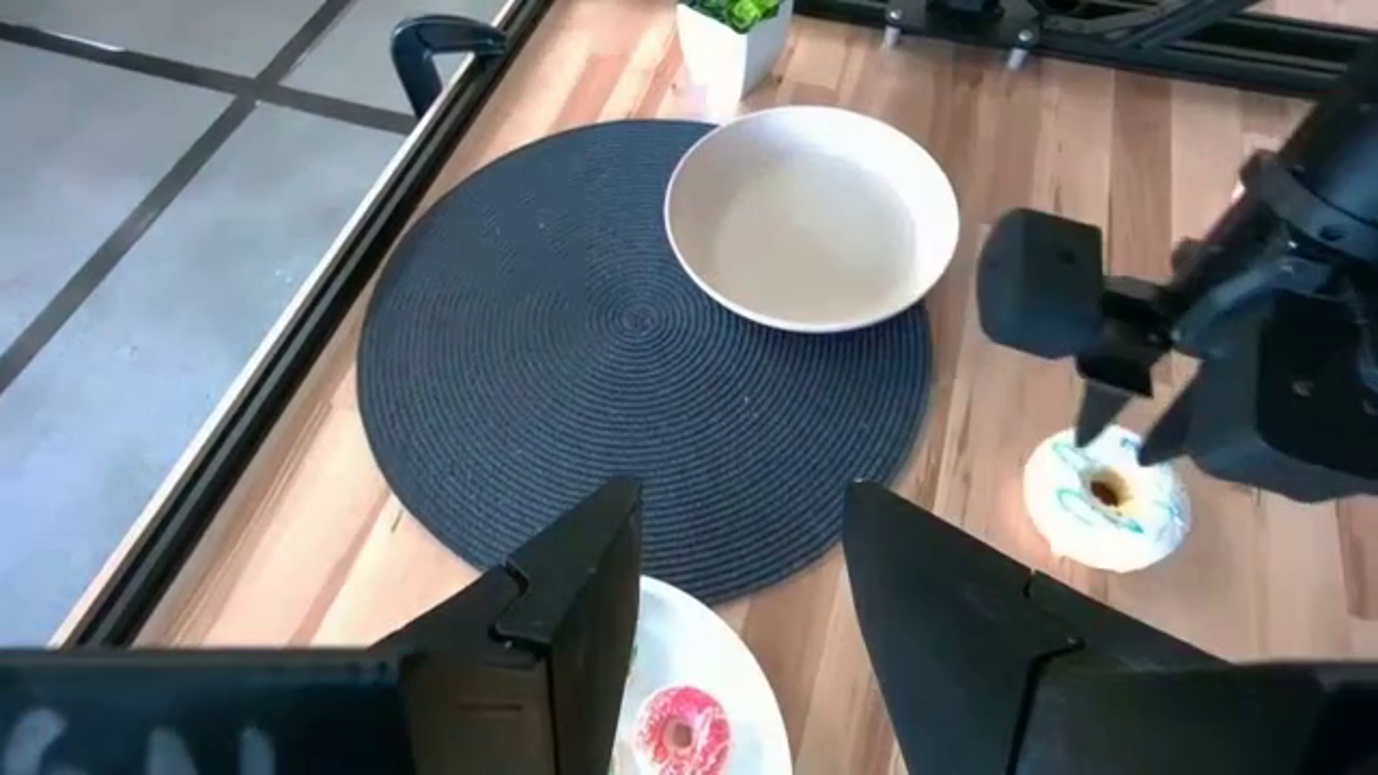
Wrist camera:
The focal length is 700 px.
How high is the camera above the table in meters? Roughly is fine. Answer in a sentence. The camera is at 0.39 m.
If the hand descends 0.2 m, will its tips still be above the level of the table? Yep
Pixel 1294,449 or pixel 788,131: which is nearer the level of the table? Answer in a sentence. Pixel 788,131 is lower.
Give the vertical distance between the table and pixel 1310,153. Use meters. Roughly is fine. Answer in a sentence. It's 0.24 m up.
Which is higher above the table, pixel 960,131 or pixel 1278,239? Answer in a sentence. It's pixel 1278,239.
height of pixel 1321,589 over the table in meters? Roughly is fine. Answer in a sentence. It's 0.00 m up.
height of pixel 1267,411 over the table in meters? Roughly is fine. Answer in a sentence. Its height is 0.20 m.
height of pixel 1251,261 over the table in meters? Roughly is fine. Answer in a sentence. It's 0.21 m up.
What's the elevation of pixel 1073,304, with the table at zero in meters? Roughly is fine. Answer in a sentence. It's 0.17 m up.
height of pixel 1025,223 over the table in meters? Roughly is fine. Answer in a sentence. It's 0.17 m up.
